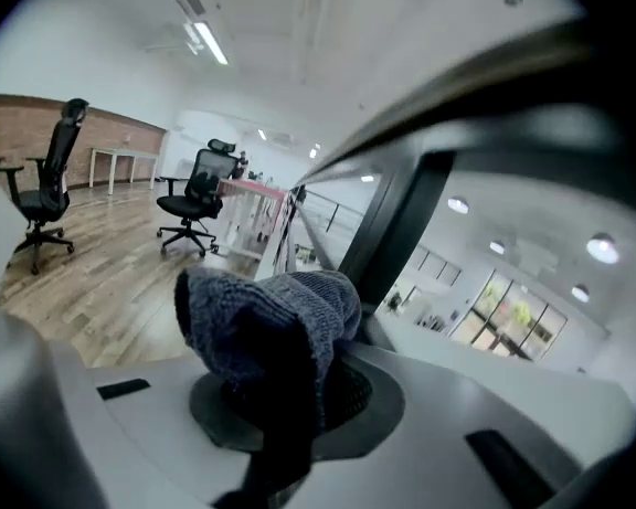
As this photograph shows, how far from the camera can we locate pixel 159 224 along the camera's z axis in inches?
56.51

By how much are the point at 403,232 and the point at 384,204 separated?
0.108 feet

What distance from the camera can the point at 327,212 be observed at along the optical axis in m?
4.721

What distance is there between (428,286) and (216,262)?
6.780 m

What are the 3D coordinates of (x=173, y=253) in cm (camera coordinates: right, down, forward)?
(-128.3, -1.6, 119.2)

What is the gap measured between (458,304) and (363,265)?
24.926 ft

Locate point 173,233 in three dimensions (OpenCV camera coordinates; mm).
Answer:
(-1536, -235, 1423)

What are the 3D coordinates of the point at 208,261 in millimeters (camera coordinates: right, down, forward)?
(-1016, 59, 1362)

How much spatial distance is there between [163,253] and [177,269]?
0.898ft

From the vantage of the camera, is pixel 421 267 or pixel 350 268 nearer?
pixel 350 268

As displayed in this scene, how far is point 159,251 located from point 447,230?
711.5 centimetres

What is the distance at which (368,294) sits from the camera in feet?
0.522

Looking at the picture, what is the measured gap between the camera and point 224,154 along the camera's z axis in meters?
1.384

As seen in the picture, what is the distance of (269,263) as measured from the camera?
1640mm

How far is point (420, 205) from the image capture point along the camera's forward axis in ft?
0.420

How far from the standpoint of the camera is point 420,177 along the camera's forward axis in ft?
0.399

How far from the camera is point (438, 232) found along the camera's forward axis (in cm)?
507.2

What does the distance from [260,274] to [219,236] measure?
93.6 cm

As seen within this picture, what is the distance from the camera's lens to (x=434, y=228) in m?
5.013
